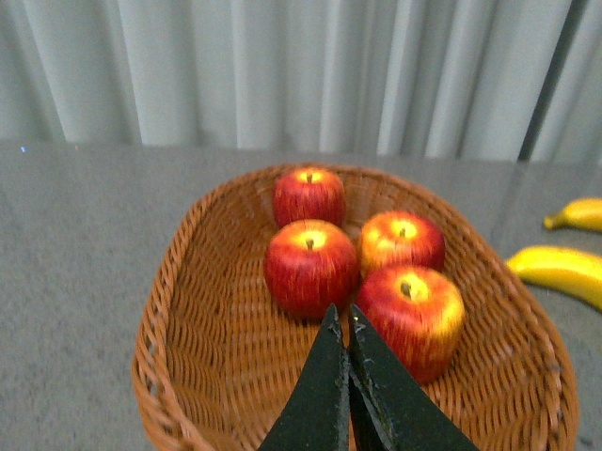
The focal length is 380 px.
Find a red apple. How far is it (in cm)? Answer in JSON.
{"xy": [308, 193], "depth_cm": 33.2}
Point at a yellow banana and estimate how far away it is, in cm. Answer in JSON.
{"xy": [581, 213], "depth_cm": 43.5}
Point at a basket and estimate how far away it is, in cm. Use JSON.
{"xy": [220, 354], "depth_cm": 25.5}
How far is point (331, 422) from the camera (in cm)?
5.9
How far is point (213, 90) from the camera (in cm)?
63.1
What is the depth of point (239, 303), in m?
0.306
